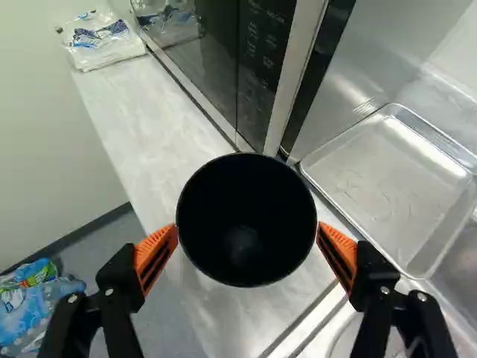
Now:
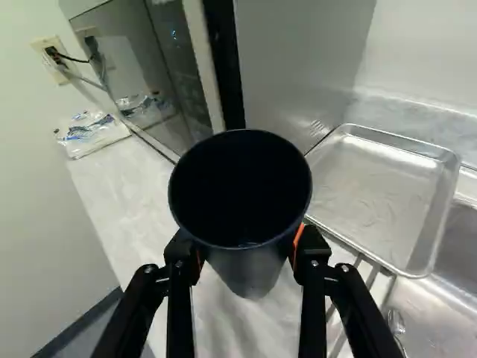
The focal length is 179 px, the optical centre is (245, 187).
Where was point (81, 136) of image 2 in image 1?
[90, 43]
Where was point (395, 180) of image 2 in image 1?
[423, 180]
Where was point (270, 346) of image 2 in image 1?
[274, 302]
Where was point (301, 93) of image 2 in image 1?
[379, 64]
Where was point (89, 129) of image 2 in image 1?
[97, 35]
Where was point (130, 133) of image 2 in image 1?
[145, 51]
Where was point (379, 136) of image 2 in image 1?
[423, 128]
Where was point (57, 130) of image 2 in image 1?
[60, 30]
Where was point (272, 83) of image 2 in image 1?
[363, 49]
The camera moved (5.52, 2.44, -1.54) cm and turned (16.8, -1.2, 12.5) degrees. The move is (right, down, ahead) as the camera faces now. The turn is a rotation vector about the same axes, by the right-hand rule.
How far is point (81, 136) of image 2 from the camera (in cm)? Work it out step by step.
In image 1: (90, 43)
Lens distortion: too large to triangulate
Depth ≈ 51.1 cm
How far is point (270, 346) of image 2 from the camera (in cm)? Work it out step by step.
In image 1: (274, 302)
Lens distortion: small
Without the rotation = (274, 302) rotated by (-16.8, 1.2, -12.5) degrees = (325, 384)
Shift in x = 325 − 270 = 55 px
Pixels from centre = 325 − 245 = 80 px
Depth = (focal length × move right − pixels from centre × move ahead) ÷ shift = (179 × 5.52 − 80 × (-1.54)) ÷ 55 = (988.08 − (-123.2)) ÷ 55 = 1111.28 ÷ 55 = 20.2 cm
